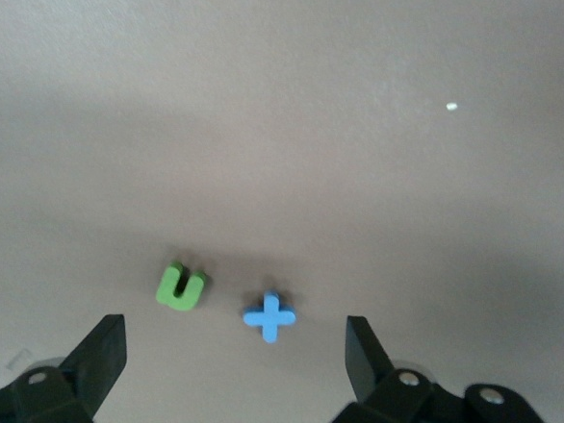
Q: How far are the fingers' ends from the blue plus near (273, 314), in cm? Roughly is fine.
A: About 5 centimetres.
